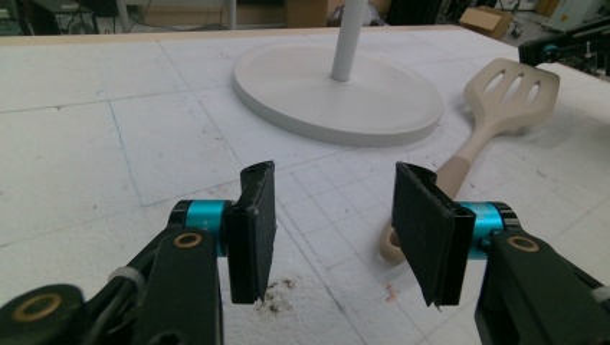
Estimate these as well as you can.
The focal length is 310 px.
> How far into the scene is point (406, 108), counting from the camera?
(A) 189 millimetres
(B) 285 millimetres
B
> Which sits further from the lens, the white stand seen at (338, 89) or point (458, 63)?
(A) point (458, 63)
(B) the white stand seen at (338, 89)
A
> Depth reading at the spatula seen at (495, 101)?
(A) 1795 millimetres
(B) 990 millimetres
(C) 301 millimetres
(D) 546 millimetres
C
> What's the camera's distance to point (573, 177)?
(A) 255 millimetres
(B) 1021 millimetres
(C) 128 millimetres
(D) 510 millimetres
A
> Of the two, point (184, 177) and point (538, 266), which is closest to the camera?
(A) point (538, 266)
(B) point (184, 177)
A
